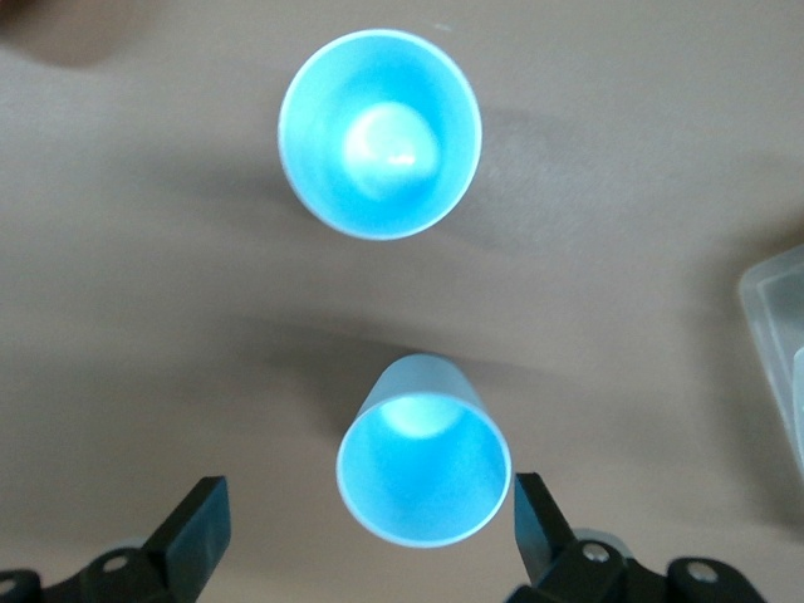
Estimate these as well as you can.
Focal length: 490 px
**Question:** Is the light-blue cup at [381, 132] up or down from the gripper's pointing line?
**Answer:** up

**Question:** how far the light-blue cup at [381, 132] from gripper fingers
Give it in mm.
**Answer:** 179

